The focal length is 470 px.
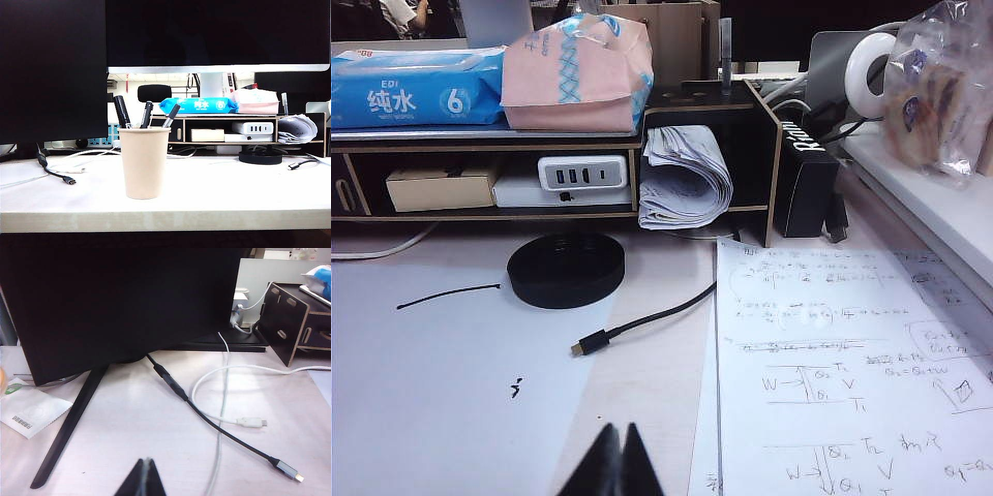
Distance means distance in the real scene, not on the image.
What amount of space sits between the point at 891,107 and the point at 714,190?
242 millimetres

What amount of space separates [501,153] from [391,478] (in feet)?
0.997

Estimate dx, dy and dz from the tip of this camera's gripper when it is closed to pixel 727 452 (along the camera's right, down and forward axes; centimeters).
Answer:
(4.2, 7.7, 16.6)

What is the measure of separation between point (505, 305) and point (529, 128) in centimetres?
14.7

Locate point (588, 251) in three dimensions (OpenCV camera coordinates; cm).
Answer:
(-7.3, 0.5, 42.7)

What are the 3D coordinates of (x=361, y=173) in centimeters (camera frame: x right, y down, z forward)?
(-26.9, -6.4, 41.4)

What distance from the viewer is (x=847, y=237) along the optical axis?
47.0 cm

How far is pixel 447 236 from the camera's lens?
1.576 ft

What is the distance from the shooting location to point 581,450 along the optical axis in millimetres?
266

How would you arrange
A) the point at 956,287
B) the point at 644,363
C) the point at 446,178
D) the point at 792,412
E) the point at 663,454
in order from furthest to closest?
the point at 446,178 > the point at 956,287 > the point at 644,363 > the point at 792,412 > the point at 663,454

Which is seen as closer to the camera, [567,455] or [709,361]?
[567,455]

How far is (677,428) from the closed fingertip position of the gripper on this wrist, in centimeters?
19.5

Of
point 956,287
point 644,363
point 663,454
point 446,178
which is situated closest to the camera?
point 663,454

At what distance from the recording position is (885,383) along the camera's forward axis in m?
0.305

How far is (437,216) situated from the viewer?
1.427ft

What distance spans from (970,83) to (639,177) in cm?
30.4

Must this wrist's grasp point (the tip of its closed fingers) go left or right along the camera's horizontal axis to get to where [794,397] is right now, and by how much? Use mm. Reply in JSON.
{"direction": "right", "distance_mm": 88}

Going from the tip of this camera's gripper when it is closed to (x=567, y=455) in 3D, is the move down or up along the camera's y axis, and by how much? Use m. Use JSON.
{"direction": "down", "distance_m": 0.079}

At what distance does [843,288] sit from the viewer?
15.56 inches

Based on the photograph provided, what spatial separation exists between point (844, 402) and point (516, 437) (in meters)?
0.198

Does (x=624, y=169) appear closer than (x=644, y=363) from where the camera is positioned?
No

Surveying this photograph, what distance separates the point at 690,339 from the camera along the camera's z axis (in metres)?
0.343

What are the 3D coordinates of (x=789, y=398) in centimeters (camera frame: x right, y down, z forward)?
(7.5, 9.5, 29.4)

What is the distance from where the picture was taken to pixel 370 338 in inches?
13.78

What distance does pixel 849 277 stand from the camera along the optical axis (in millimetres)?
411

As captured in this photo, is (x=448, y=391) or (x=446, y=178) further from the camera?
(x=446, y=178)

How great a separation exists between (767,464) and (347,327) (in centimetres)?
32.2
